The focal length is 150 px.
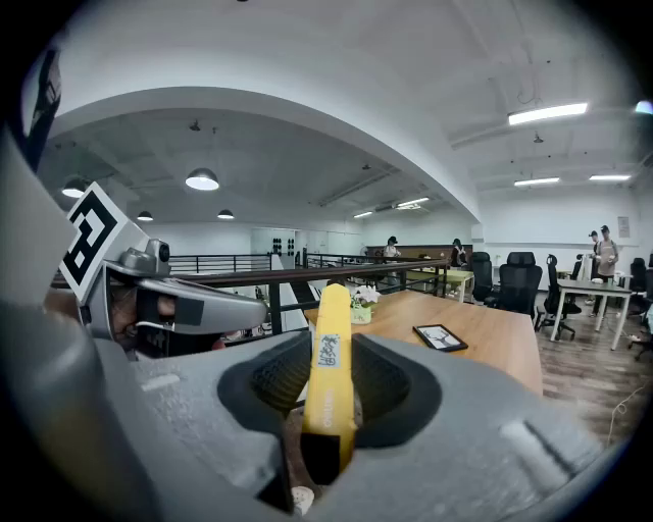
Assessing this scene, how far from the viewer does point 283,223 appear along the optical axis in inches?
220.89

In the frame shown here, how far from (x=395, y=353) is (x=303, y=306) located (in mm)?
980

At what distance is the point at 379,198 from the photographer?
576.4 cm

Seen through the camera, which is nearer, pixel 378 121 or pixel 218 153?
pixel 378 121

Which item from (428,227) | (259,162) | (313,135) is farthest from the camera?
(428,227)

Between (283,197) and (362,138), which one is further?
(283,197)

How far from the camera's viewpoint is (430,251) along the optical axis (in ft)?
17.468

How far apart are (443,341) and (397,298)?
0.625 m

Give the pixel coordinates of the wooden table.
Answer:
(495, 351)

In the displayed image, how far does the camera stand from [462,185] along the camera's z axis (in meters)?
2.764

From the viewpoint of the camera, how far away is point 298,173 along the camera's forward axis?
4.086 m

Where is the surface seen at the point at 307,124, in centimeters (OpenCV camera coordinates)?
(-18.7, -114.7, 108.0)

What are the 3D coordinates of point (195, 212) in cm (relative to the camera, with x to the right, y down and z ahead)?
(-454.4, -153.2, 414.9)

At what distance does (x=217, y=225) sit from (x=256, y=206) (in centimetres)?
158.6

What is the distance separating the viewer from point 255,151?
2904 millimetres

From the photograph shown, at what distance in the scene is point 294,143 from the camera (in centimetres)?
280.1

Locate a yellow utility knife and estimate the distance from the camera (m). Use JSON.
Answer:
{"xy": [332, 351], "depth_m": 0.104}

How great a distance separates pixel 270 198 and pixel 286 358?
6.155 meters

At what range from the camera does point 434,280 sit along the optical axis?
2347 mm
